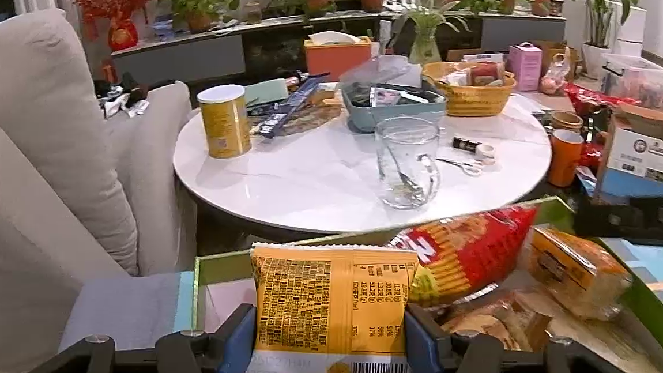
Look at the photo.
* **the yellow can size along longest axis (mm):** 131
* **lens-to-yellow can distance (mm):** 720
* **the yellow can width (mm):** 78
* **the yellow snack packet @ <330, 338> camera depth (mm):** 140
